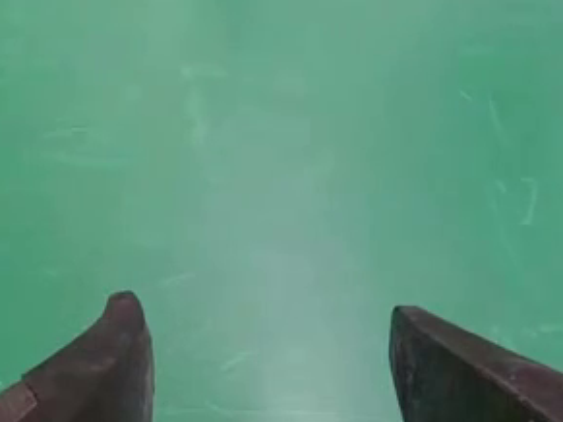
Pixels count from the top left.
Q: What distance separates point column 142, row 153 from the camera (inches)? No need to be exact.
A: 8 inches or so.
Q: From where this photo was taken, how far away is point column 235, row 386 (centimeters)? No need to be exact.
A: Its depth is about 19 centimeters.
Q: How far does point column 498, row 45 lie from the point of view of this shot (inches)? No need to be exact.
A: Maybe 11 inches.
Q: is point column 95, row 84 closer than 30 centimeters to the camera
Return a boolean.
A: True
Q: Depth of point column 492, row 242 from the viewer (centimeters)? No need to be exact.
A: Its depth is about 23 centimeters.
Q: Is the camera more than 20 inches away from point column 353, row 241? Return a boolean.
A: False
